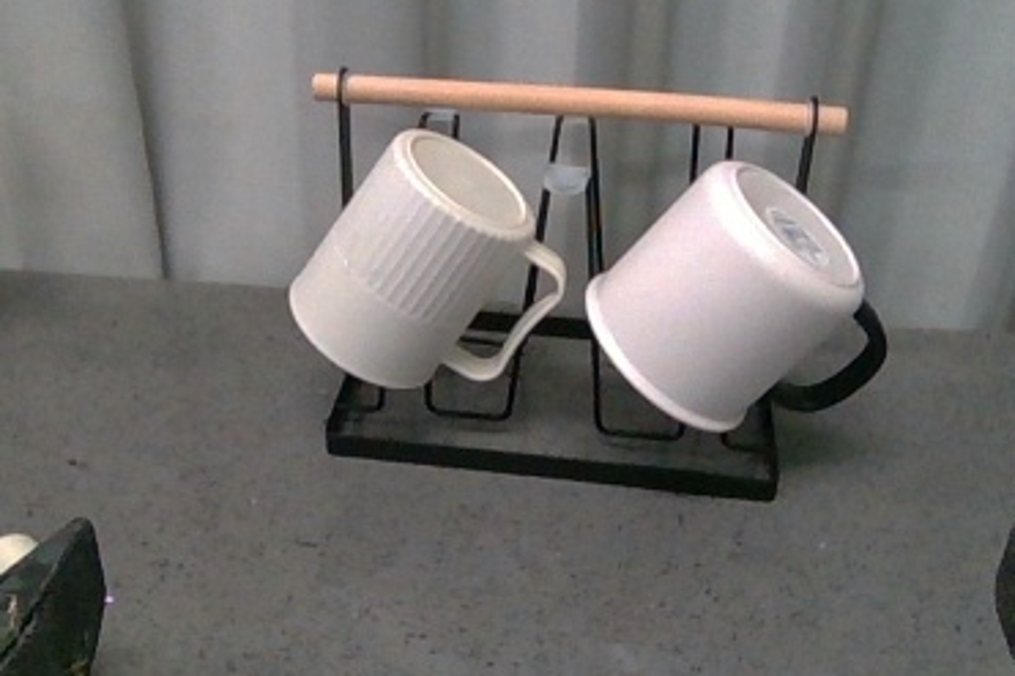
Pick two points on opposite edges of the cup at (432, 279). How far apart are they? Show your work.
Physical span ≈ 11.5 cm
Edges: (362, 376), (508, 178)
Span in the image = √((508 − 362)² + (376 − 178)²) = 246 px
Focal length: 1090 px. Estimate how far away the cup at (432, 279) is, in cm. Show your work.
Depth = focal length × physical span ÷ span in the image = 1090 × 11.5 ÷ 246 = 51.0 cm
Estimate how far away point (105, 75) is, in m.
0.640
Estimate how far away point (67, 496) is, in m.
0.534
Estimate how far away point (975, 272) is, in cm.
65.4
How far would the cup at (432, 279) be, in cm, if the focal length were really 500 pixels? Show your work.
Depth = focal length × physical span ÷ span in the image = 500 × 11.5 ÷ 246 = 23.4 cm
